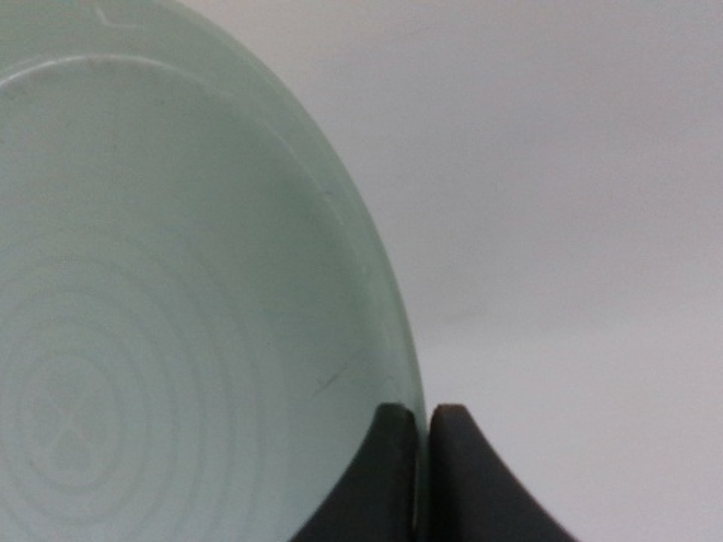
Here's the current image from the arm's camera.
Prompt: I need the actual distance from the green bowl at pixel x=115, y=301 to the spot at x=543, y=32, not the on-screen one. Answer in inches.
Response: Around 8.1 inches, point to point.

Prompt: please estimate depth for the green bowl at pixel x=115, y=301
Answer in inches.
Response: It's 6.4 inches away.

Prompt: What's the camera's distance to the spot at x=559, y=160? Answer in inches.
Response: It's 10.4 inches away.

